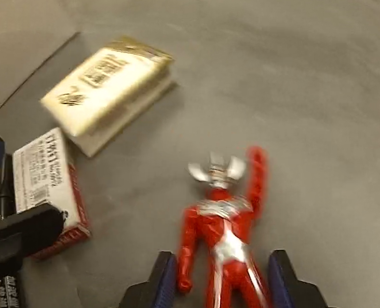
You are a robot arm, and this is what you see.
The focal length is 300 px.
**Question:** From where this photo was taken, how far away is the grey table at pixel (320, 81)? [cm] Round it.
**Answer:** 18 centimeters.

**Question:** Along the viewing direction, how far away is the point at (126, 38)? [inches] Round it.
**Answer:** 7 inches.

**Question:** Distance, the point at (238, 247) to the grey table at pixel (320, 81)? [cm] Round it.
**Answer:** 12 centimeters.

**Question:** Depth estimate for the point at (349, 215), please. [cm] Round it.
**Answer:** 13 centimeters.

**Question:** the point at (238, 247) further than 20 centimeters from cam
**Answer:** Nope.

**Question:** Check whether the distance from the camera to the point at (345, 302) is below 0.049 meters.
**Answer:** Nope.

